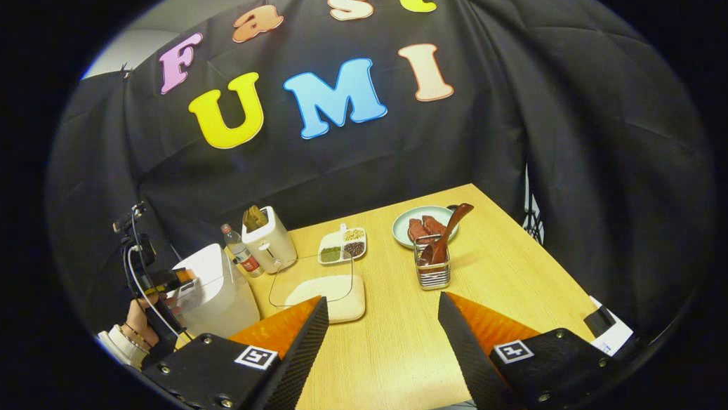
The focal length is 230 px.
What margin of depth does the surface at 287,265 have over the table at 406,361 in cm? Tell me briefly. The surface at 287,265 is 34.9 cm farther back.
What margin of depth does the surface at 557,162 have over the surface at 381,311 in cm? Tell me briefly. The surface at 557,162 is 10.8 cm farther back.
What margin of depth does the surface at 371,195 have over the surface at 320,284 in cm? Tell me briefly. The surface at 371,195 is 36.1 cm farther back.
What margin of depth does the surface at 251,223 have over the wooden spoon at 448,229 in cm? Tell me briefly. The surface at 251,223 is 18.9 cm farther back.
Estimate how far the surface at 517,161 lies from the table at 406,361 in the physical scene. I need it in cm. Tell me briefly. Best guess: 87.4 cm.
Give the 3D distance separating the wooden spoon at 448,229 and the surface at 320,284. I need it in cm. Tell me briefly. Best guess: 36.2 cm.
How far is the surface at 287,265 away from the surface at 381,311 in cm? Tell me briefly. Close to 35.9 cm.
